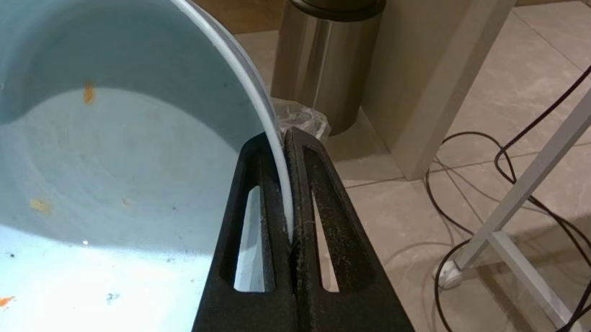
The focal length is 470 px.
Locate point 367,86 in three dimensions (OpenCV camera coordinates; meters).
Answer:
(0.166, -0.190, 1.138)

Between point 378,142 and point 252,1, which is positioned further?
point 252,1

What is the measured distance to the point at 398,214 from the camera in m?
0.980

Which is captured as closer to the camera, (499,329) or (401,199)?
(499,329)

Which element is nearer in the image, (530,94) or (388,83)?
(388,83)

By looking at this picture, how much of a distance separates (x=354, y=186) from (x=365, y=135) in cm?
16.5

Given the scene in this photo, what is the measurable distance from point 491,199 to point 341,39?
47.4cm

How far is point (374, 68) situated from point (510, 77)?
49.9cm

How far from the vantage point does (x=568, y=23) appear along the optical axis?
63.66 inches

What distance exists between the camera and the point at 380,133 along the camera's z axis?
112.3cm

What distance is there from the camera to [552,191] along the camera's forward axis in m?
1.093

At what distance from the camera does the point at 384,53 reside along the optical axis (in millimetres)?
1043

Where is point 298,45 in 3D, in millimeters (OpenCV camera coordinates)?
(2, -246, 953)

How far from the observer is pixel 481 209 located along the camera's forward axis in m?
1.026

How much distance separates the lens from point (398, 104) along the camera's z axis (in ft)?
3.386

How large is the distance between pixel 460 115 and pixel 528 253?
0.394 m

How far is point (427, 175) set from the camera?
1067mm

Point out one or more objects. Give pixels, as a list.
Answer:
- small light-blue bowl [55,155]
